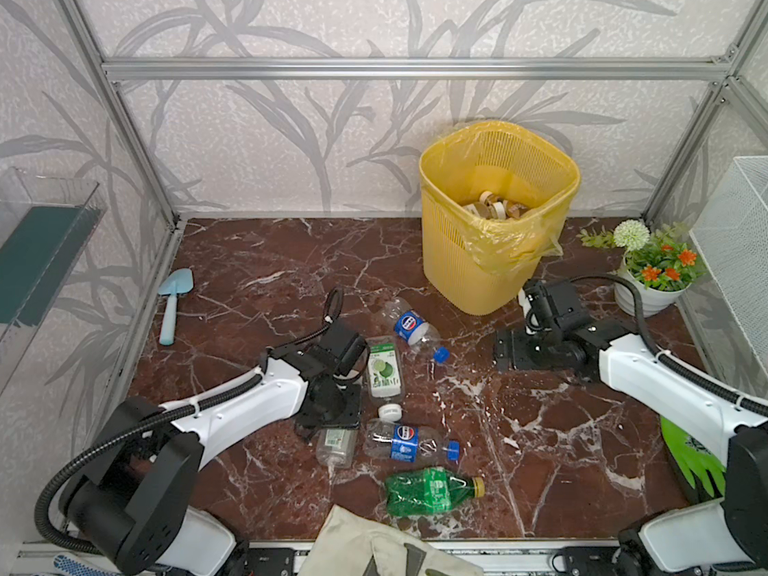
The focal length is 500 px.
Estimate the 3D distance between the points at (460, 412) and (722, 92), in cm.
80.4
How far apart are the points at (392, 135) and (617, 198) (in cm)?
59.4
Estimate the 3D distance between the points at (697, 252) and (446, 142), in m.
0.497
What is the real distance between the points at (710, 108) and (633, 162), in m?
0.192
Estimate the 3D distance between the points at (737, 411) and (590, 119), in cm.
76.3
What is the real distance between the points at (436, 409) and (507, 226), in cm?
36.3
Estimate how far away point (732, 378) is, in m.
1.006
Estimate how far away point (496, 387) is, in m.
0.957
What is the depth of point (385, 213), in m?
1.278
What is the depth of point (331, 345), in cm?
71.9
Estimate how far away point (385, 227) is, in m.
1.228
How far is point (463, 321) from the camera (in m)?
1.048
